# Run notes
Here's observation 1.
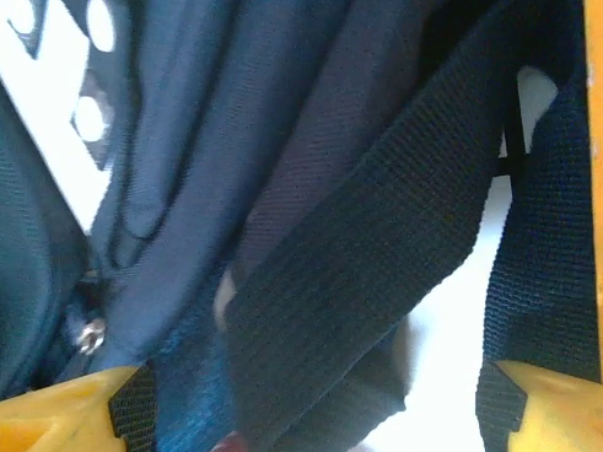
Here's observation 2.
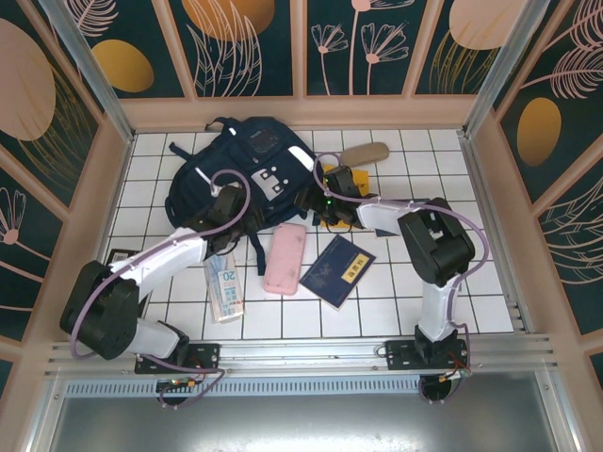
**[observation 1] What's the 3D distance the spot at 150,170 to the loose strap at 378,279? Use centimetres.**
roughly 7.9 centimetres

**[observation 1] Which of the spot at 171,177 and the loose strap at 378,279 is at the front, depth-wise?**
The loose strap at 378,279 is nearer.

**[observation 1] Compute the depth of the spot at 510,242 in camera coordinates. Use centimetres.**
About 9.7 centimetres.

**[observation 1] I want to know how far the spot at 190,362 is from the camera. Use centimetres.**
13.3 centimetres or so.

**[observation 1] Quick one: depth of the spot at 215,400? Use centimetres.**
Depth: 12.6 centimetres.

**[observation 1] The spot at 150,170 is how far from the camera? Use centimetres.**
It's 13.5 centimetres away.

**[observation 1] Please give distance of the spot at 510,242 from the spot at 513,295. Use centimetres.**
Roughly 1.0 centimetres.

